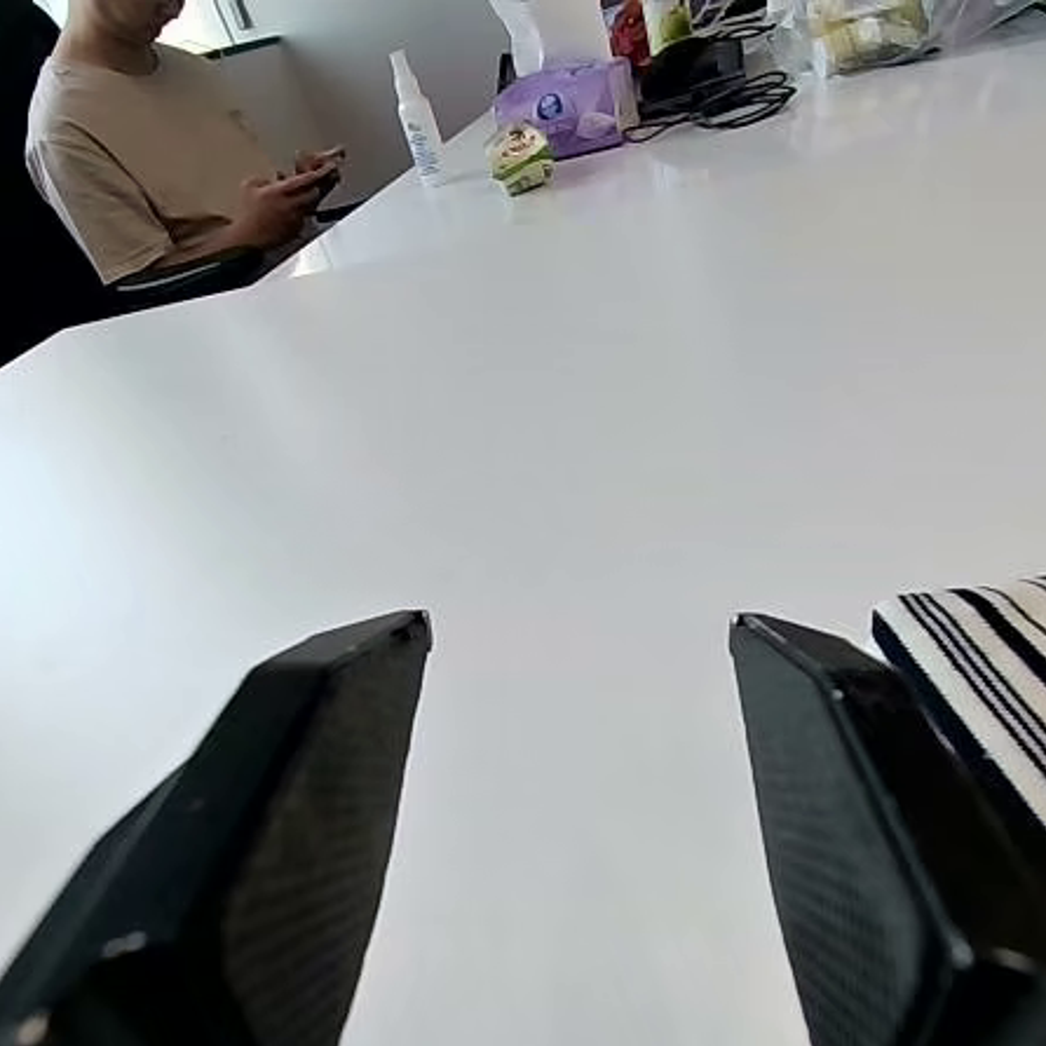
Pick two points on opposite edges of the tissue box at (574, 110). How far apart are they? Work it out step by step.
Actual size ≈ 13.2 cm
Edge pixels: (497, 122), (634, 101)
Size in pixels = √((634 - 497)² + (122 - 101)²) = 139 px
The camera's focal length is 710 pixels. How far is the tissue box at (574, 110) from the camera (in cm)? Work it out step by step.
Distance = focal length × actual size / size in pixels = 710 × 13.2 / 139 = 67.4 cm
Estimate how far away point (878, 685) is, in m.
0.07
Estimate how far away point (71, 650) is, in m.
0.26
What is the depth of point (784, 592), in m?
0.19
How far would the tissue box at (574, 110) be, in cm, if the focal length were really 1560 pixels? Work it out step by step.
Distance = focal length × actual size / size in pixels = 1560 × 13.2 / 139 = 148.1 cm
